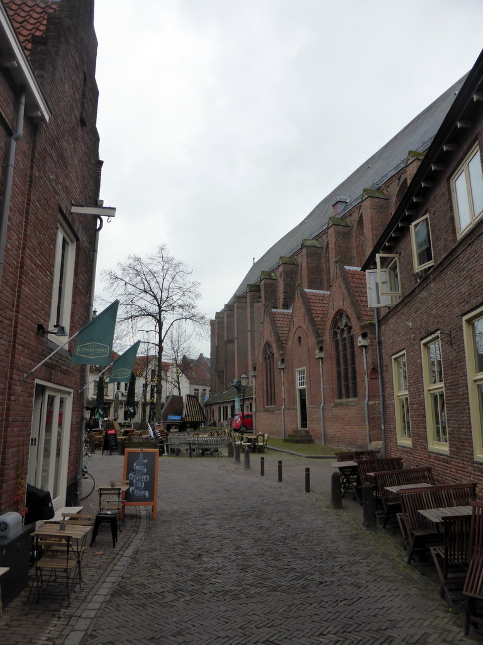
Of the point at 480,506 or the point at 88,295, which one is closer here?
the point at 480,506

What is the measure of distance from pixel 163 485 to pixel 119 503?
4.63m

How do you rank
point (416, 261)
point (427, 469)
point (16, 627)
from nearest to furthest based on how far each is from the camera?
point (16, 627), point (427, 469), point (416, 261)

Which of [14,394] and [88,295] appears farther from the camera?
[88,295]

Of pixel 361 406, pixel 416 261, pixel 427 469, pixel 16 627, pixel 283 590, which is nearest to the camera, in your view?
pixel 16 627

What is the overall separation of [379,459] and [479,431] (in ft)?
11.1

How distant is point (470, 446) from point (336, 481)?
3246mm

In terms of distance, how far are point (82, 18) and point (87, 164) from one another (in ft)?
8.95

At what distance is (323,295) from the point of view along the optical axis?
95.2 feet

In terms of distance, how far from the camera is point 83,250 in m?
9.93

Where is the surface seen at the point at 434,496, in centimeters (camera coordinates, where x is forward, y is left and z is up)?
(635, -259, -233)

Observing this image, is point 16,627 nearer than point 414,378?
Yes

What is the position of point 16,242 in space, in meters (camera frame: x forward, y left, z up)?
(6.07, 2.87, 1.02)

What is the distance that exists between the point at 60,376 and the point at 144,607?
173 inches

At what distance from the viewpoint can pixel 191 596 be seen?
16.9 feet

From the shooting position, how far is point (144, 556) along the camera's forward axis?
21.8 ft

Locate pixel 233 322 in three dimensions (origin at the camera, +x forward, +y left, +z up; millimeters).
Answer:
(57562, 954, -38)

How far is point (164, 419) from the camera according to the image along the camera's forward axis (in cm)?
3875

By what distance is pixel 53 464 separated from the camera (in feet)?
26.5

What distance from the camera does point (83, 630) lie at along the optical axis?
429 cm

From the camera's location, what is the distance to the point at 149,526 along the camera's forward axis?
8477mm

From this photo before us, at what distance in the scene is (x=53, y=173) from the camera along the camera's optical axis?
7535 millimetres

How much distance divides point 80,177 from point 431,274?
7185mm
